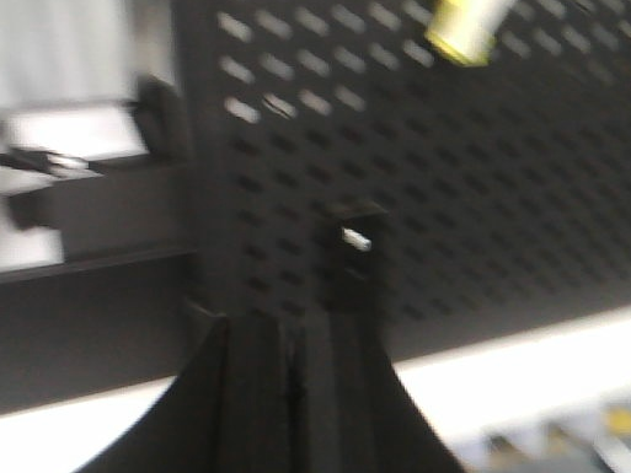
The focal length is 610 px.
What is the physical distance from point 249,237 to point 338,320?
16.3cm

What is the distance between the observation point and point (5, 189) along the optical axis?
18.71 inches

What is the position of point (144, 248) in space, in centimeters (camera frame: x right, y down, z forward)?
(-8.3, 0.6, 29.3)

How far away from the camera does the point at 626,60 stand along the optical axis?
0.292m

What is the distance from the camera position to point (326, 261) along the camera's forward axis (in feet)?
0.922

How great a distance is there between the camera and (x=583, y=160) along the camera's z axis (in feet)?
1.012

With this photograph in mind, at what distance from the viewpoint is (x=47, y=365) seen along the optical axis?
11.45 inches

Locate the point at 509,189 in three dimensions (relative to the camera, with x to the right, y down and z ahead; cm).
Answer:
(9.5, -2.3, 30.0)

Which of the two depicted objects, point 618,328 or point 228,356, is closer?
point 228,356

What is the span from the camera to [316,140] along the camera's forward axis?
25.7cm

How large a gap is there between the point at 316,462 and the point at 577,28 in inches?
10.39

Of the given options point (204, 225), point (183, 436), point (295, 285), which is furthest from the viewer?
point (295, 285)

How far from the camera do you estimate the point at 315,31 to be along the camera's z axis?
0.238m

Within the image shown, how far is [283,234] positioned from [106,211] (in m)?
0.090

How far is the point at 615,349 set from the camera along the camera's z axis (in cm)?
34.6

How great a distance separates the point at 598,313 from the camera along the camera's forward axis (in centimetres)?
35.8

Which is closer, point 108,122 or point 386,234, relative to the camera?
point 386,234

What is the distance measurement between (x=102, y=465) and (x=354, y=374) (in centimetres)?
3.8

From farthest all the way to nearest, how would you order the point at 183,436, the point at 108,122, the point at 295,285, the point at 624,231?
the point at 108,122 → the point at 624,231 → the point at 295,285 → the point at 183,436

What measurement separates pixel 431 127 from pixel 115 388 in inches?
7.94

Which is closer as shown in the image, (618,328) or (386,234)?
(386,234)

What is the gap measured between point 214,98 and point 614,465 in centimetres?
144.9

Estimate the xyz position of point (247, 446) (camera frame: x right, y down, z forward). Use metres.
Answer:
(-0.008, 0.026, 0.077)
